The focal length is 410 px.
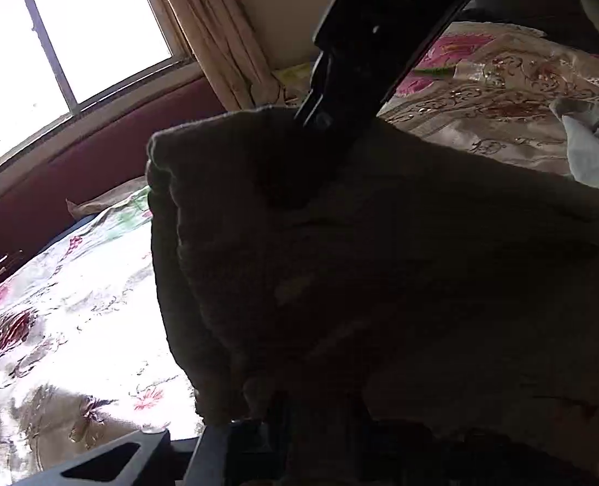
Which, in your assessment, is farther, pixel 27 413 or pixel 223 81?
pixel 223 81

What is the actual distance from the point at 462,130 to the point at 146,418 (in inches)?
24.60

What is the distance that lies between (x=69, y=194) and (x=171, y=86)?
2.642 ft

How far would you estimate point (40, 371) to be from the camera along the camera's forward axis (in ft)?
1.223

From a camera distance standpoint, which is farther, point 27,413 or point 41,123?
point 41,123

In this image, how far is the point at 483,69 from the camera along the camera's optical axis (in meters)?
0.821

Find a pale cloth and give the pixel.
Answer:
(593, 156)

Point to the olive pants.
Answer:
(420, 282)

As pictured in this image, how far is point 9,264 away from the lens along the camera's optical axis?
159.2 centimetres

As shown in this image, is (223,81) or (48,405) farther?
(223,81)

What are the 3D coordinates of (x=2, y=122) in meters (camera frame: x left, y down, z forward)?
(1.742, -0.793, 1.861)

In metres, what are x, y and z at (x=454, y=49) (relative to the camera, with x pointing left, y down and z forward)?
(-0.391, -0.517, 0.917)

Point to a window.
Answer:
(47, 35)

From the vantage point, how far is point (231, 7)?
6.446 ft

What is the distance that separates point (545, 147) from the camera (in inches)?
19.44

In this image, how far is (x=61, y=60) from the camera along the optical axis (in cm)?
193.2

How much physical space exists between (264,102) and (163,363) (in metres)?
2.065

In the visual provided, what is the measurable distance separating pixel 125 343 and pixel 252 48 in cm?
208.8

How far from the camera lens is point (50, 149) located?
189.3 cm

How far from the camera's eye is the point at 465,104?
73.9cm
